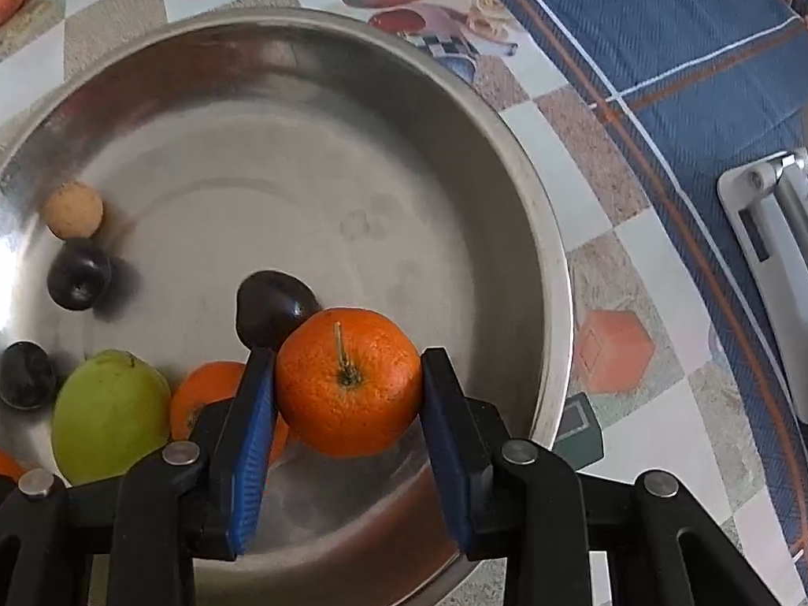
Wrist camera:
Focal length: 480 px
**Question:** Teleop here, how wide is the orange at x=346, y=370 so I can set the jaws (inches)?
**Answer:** 1.3 inches

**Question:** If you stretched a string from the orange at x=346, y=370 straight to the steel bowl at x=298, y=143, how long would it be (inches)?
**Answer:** 4.2 inches

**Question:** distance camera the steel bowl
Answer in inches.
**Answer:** 7.4 inches

